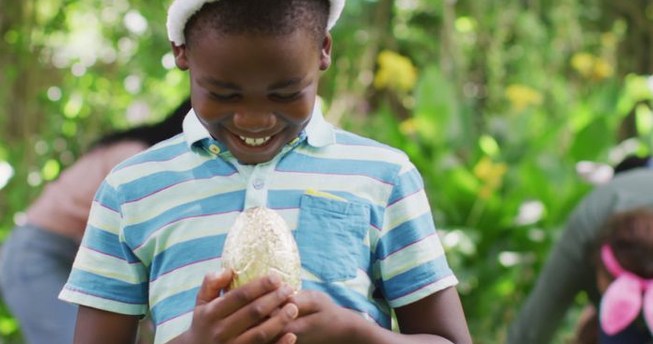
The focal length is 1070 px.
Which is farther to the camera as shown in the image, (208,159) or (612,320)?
(612,320)

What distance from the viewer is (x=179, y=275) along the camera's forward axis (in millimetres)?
1467

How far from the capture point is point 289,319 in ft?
4.26

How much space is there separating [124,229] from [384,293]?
14.8 inches

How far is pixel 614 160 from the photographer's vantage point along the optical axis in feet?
21.7

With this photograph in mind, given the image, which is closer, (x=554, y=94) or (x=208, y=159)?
(x=208, y=159)

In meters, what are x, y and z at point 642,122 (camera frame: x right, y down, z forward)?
(2.01, -0.31, 6.94)

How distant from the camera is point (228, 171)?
151 centimetres

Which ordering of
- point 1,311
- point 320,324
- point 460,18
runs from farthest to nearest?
point 460,18
point 1,311
point 320,324

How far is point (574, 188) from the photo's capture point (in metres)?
5.57

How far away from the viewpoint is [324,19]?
149 centimetres

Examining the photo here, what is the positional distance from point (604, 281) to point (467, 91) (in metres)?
5.32

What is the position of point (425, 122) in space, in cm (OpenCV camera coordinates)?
(58, -29, 633)

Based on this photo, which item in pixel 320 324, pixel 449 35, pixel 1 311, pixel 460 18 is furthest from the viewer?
pixel 460 18

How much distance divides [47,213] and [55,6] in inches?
107

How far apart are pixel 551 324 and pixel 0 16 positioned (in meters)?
3.36

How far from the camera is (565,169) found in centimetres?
580

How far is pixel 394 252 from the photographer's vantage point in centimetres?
149

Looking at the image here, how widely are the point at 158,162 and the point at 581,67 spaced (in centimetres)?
736

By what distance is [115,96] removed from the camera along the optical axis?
18.6ft

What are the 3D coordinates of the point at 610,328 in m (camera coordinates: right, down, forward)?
(0.88, 0.49, 3.38)

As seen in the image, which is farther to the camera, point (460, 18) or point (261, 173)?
point (460, 18)
